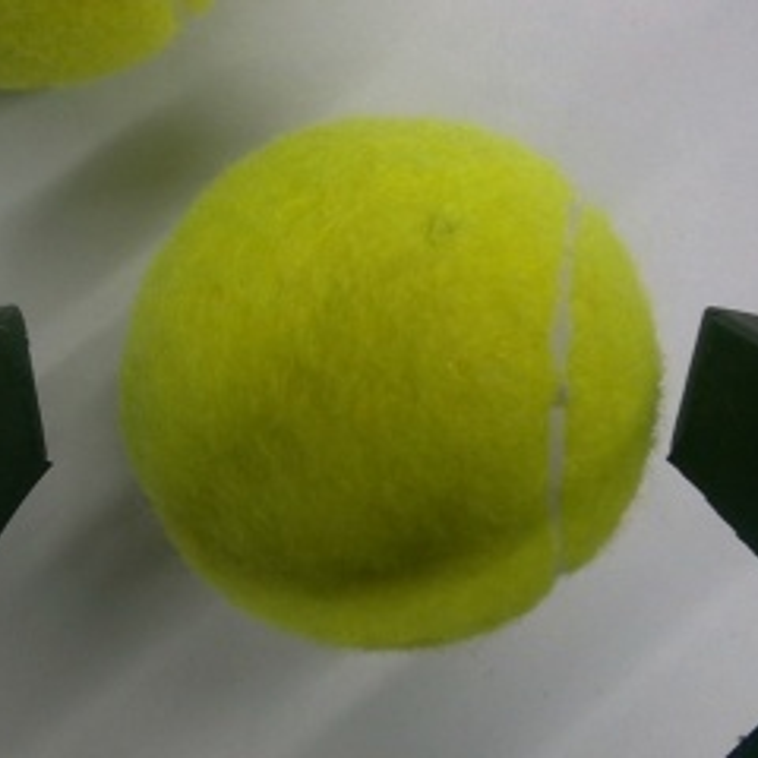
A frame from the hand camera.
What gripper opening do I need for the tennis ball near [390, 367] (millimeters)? 59
